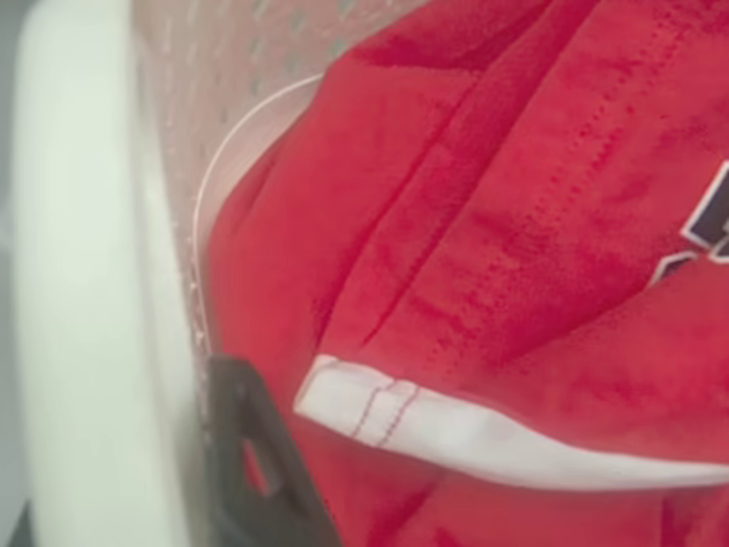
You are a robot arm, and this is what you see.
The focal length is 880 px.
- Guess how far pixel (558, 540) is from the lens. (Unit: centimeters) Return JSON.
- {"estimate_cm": 17.7}
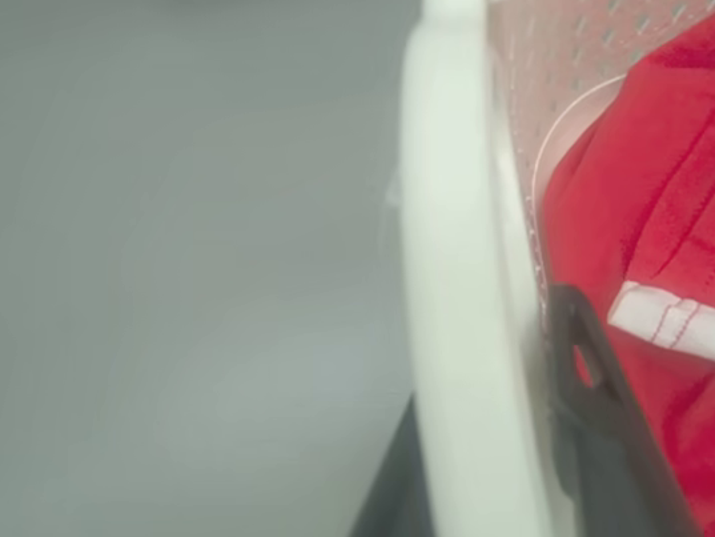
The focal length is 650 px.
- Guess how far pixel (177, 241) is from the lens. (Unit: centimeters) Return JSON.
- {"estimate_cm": 35.3}
